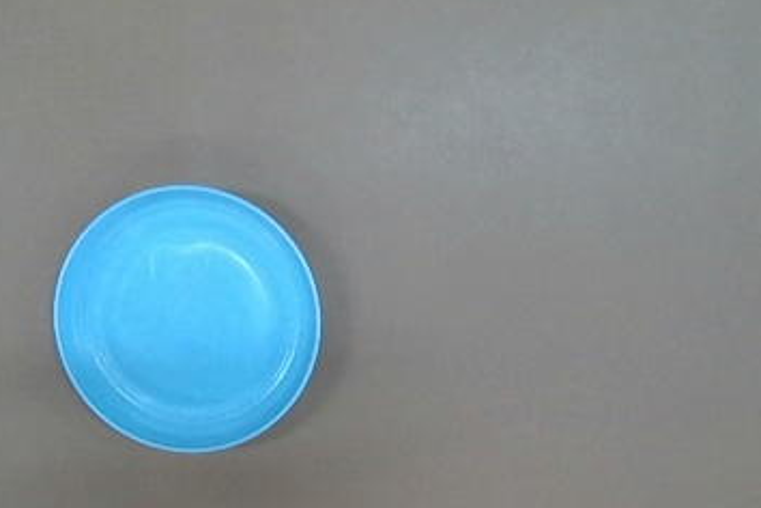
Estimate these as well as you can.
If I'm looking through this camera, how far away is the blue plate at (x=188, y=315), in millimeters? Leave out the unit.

633

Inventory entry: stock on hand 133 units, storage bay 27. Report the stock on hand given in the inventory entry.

The stock on hand is 133 units.

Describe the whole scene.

A round, shiny blue plate sits toward the lower left of a plain grey-brown surface. The plate is empty, and the rest of the surface is bare.

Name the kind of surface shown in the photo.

A plain grey-brown surface.

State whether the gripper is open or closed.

No gripper is visible.

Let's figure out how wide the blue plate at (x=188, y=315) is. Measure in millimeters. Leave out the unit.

198

